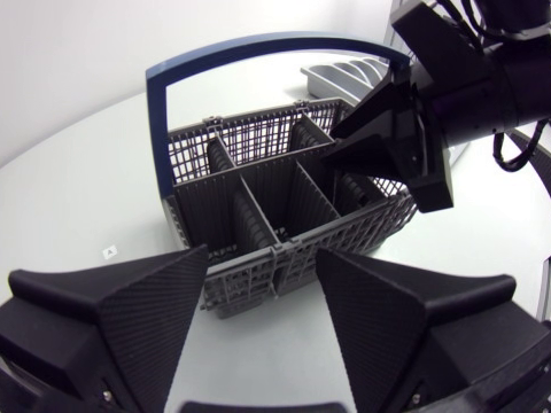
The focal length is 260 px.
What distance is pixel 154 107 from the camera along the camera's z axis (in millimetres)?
125

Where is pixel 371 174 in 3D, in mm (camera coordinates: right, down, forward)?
(71, -22, 182)

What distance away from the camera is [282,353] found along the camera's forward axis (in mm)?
218

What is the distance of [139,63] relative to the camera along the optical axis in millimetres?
472

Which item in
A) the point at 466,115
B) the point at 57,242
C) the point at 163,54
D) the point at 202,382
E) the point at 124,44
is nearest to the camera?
the point at 466,115

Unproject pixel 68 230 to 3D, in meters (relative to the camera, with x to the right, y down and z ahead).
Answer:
(-0.280, 0.038, 0.271)

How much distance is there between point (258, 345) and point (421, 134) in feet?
0.72

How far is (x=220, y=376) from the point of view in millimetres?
198

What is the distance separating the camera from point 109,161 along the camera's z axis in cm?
35.8

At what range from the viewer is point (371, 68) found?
56.8cm

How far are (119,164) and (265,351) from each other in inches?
13.34

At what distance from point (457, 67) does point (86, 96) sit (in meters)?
0.63

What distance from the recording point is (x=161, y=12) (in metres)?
0.42

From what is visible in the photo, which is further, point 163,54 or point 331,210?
point 163,54

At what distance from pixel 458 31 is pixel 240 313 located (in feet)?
0.92

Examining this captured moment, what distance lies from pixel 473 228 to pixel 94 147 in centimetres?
65.7

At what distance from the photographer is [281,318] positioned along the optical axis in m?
0.24

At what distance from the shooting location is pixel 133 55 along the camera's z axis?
1.467 feet

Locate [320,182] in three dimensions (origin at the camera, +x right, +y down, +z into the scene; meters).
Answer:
(0.045, -0.023, 0.253)

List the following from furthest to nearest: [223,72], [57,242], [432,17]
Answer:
1. [223,72]
2. [57,242]
3. [432,17]

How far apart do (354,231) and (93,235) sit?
30.2cm

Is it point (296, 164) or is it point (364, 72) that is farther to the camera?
point (364, 72)

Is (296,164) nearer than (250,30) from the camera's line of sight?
Yes
